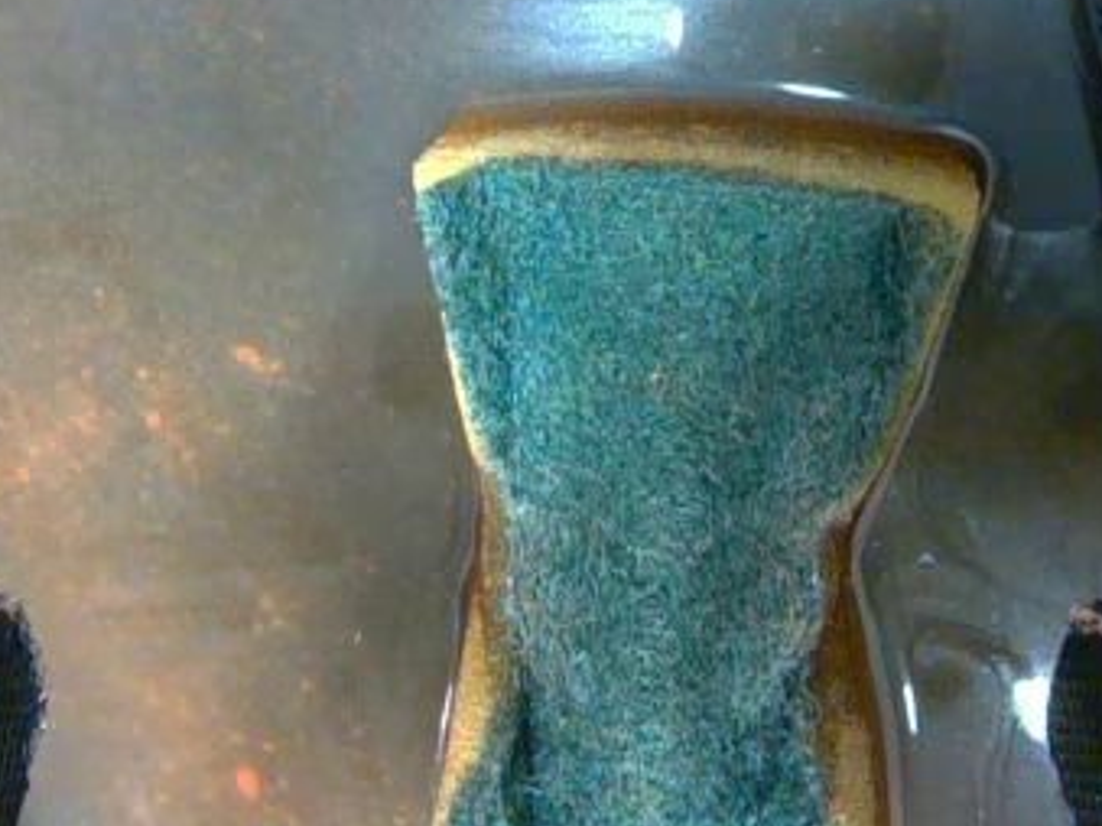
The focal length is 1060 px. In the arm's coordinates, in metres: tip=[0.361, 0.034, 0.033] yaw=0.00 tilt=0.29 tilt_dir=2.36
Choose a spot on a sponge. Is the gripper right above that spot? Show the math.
Sponge: at (684, 469)
Where the gripper would land: (606, 478)
Gap right in the image ≈ 0.012 m
Gap up in the image ≈ 0.016 m
Image right, in the arm's axes = (cos(yaw), sin(yaw)) = (cos(0.00), sin(0.00)) = (1.000, 0.000)
Image up, in the arm's axes = (-sin(yaw), cos(yaw)) = (0.000, 1.000)
Move = gap right * image right + gap up * image up = 0.012 * (1.000, 0.000) + 0.016 * (0.000, 1.000) = (0.012, 0.016) m
Target = tip + move = (0.361, 0.034) + (0.012, 0.016) = (0.373, 0.050) m
Distance to move = sqrt(0.012^2 + 0.016^2) = 0.02000 m
Lined up (within 0.02 m)? 0.02000 >= 0.02, so no
